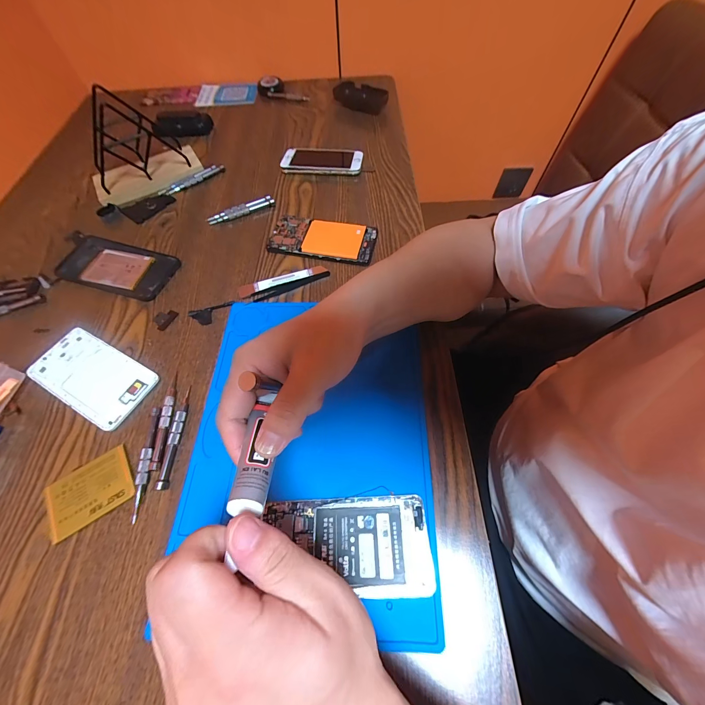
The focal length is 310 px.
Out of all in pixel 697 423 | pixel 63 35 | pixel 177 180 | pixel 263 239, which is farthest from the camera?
pixel 63 35

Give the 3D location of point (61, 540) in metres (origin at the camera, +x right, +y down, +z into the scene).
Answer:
(-0.257, 0.166, 0.270)

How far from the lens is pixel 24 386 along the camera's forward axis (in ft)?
1.126

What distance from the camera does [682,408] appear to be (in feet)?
0.705

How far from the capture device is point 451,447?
0.973 feet

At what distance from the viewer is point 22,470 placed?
0.304 m

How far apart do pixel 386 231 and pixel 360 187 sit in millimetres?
120

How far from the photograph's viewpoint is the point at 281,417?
0.586ft

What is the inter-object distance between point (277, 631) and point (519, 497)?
34.6cm

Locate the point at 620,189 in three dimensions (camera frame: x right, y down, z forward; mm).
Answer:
(214, -130, 244)

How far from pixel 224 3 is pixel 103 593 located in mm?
870

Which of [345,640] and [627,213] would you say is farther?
[627,213]

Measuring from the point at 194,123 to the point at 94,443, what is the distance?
1.986 ft

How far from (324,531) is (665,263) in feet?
1.130

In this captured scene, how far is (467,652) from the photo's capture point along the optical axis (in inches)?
8.95

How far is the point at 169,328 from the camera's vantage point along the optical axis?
0.378 metres

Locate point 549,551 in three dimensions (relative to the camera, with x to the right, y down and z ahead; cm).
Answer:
(21.4, 21.6, 33.1)

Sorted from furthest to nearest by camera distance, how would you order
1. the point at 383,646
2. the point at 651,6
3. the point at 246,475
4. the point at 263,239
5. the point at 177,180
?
the point at 651,6, the point at 177,180, the point at 263,239, the point at 383,646, the point at 246,475

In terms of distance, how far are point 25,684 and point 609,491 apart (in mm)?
503

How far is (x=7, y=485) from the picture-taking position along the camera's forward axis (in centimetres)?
29.7

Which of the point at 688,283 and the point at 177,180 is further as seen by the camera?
the point at 177,180

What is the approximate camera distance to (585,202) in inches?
10.52

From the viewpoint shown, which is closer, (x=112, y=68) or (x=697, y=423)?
(x=697, y=423)
